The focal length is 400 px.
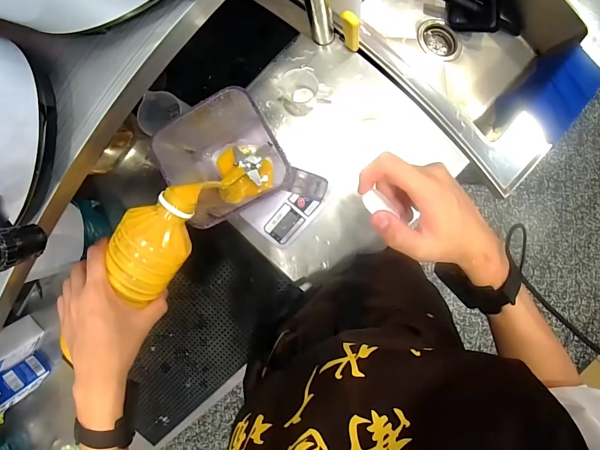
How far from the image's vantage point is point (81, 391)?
32.6 cm

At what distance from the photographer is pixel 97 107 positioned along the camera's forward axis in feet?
0.94

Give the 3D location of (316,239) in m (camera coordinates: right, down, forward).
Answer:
(0.027, 0.024, 0.659)

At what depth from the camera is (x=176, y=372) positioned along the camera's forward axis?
27.73 inches

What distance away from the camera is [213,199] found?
0.56 m

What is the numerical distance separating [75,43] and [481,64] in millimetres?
860

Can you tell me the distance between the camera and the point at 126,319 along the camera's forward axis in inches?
14.69

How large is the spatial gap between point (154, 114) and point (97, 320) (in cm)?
37.5

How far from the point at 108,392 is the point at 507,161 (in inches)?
26.83

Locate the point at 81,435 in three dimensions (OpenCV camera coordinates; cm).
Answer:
(-22.1, 21.1, 31.9)

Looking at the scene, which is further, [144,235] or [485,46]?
[485,46]

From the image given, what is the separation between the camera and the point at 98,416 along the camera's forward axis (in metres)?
0.32

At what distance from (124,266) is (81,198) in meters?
0.37

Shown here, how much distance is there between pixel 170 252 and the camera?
39.0 centimetres

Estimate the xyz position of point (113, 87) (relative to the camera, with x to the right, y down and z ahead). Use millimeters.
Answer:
(-144, -118, 284)

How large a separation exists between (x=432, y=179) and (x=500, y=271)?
0.12m

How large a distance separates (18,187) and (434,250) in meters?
0.36

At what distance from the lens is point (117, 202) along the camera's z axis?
72.7cm

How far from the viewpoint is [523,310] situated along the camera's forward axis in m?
0.35
